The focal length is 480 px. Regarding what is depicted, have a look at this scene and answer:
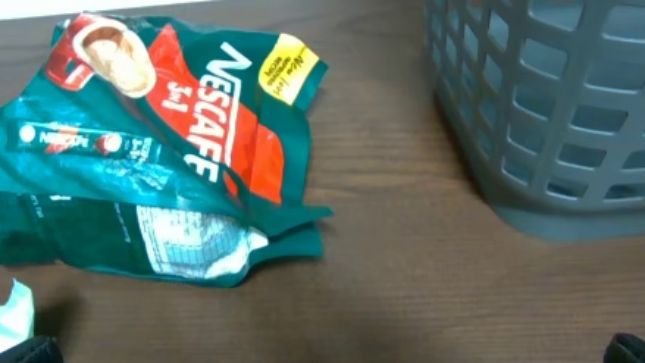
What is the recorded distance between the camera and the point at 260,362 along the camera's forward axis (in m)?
0.241

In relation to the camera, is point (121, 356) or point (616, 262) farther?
point (616, 262)

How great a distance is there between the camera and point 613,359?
86 mm

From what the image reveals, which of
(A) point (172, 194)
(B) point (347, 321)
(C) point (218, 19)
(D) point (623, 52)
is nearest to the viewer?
(D) point (623, 52)

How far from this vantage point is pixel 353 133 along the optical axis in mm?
377

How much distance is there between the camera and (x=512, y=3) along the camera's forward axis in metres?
0.207

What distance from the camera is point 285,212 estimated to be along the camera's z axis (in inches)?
10.64

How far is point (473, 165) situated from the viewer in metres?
0.314

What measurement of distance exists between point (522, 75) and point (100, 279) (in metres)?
0.254

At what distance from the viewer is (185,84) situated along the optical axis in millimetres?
309

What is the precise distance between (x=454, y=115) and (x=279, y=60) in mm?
132

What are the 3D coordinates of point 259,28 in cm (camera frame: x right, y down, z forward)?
(-7.0, -16.6, 52.1)

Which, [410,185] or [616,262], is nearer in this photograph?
[616,262]

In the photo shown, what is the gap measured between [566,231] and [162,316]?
0.236m

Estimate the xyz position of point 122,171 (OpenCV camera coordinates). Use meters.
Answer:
(-0.098, -0.005, 0.228)

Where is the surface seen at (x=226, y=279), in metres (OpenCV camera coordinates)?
(-0.054, 0.056, 0.265)

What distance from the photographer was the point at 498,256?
0.286 m

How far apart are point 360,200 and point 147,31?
0.580 ft

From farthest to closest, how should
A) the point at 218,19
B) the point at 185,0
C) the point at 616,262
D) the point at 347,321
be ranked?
the point at 185,0, the point at 218,19, the point at 616,262, the point at 347,321

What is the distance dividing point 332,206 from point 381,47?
0.222 meters

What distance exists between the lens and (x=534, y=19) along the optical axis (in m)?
0.191

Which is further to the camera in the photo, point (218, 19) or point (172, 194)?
point (218, 19)

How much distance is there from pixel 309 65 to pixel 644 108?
231 millimetres
